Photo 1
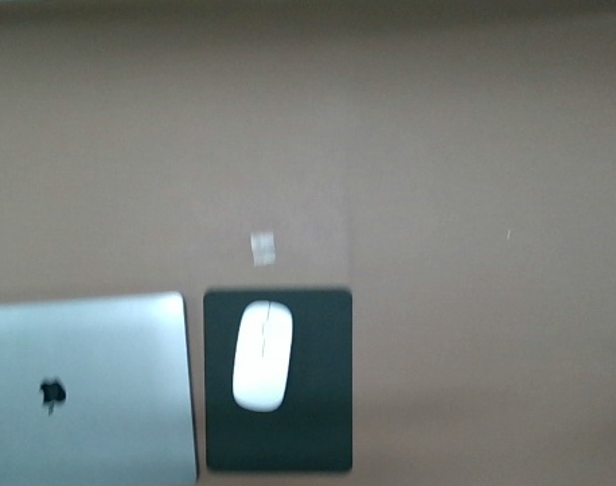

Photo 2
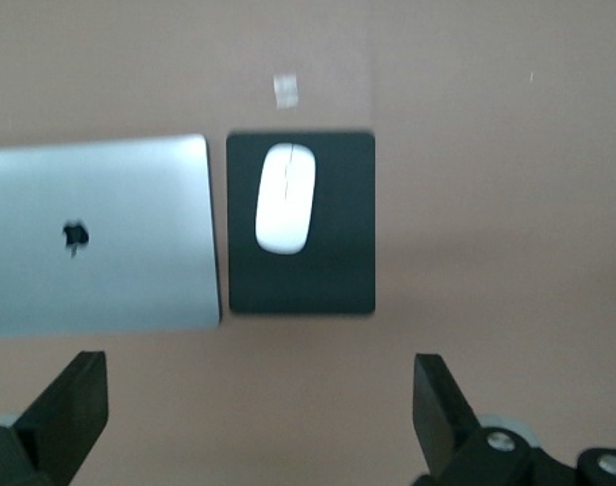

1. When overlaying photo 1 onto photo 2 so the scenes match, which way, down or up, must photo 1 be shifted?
up
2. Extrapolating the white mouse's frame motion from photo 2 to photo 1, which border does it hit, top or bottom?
bottom
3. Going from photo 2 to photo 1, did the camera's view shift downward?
no
